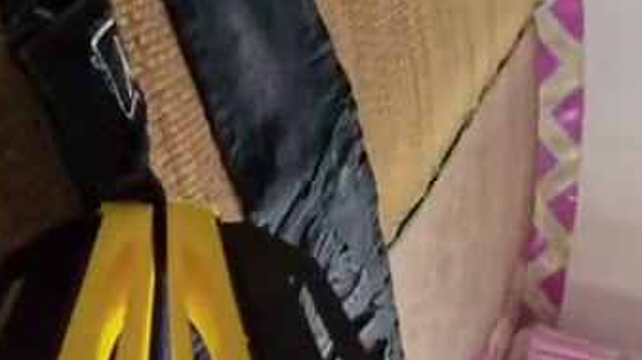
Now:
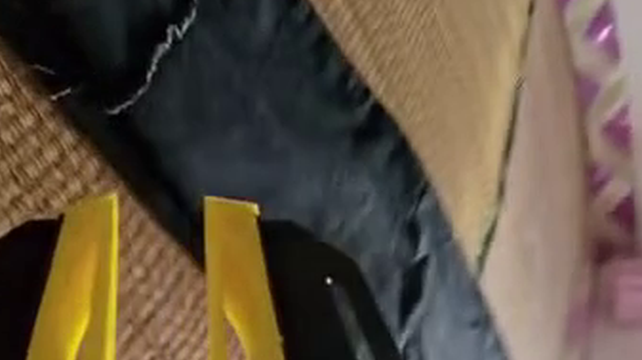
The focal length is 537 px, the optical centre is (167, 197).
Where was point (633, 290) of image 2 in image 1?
[543, 353]
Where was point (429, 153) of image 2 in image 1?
[369, 107]
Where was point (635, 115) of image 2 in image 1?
[581, 195]
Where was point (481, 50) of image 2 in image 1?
[440, 63]
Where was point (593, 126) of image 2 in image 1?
[541, 196]
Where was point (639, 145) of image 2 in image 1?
[579, 224]
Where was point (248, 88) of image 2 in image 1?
out of view
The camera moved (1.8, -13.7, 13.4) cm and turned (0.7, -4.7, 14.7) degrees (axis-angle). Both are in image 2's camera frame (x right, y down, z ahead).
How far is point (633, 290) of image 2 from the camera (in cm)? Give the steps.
Same point in image 1: (543, 353)
Lens distortion: too large to triangulate
Estimated depth ~ 188.1 cm
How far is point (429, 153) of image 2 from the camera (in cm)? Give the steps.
Same point in image 1: (369, 107)
Lens distortion: too large to triangulate
Estimated depth ~ 52.1 cm
